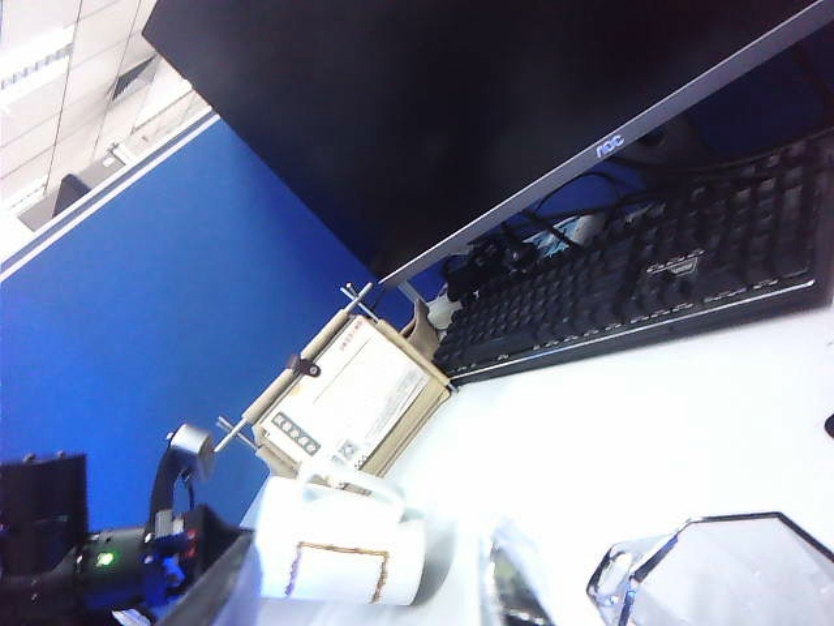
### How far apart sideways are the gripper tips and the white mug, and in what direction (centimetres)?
6.1 cm to the left

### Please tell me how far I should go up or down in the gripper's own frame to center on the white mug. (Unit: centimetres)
27.8 cm down

